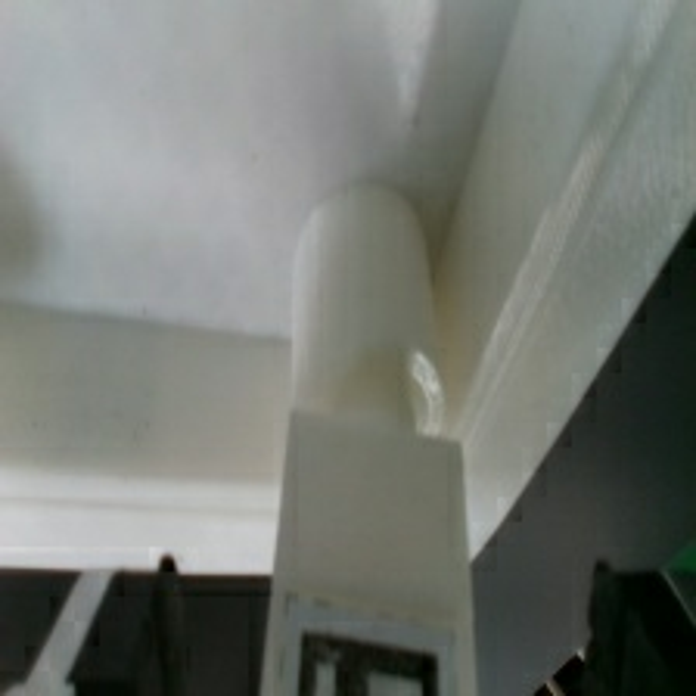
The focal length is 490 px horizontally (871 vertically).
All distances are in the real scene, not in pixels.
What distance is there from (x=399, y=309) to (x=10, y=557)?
10.0cm

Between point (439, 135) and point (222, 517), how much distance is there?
0.238 feet

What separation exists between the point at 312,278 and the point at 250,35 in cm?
3.1

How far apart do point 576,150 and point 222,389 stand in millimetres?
86

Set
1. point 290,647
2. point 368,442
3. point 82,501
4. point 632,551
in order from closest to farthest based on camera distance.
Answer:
point 290,647 → point 368,442 → point 82,501 → point 632,551

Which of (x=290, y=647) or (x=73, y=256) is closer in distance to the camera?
(x=290, y=647)

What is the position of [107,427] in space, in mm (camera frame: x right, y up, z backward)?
(-57, -11, -113)

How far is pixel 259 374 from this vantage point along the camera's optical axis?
128 mm

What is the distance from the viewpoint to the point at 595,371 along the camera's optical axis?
0.10m

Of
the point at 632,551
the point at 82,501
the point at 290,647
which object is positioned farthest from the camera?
the point at 632,551

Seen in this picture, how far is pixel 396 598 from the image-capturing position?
0.258 feet

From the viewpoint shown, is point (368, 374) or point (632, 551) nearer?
point (368, 374)

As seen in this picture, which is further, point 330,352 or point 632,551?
point 632,551

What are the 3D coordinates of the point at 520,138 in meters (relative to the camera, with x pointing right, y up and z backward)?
(0.031, 0.021, -0.091)

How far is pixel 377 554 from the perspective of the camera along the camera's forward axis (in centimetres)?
8.4

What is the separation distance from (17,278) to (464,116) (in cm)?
10.4

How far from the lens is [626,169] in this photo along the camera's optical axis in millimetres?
79

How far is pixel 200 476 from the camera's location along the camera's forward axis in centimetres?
11.5

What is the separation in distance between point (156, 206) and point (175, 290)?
16 mm

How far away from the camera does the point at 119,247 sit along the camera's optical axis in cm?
11.3

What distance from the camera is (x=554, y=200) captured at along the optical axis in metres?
0.08

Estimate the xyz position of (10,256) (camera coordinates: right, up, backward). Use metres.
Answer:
(-0.078, 0.011, -0.112)

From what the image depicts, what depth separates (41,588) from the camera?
19.6cm
